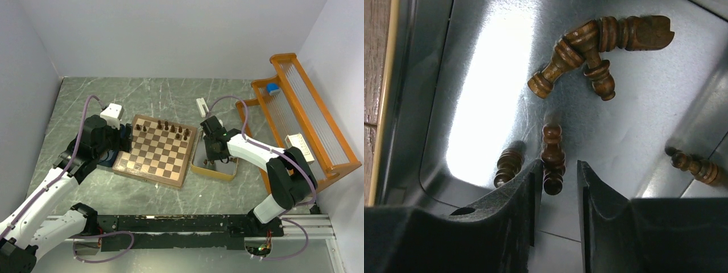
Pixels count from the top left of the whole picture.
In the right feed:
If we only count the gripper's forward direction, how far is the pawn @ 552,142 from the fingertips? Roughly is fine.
Approx. 0.01 m.
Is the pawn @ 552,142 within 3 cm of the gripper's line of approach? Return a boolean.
True
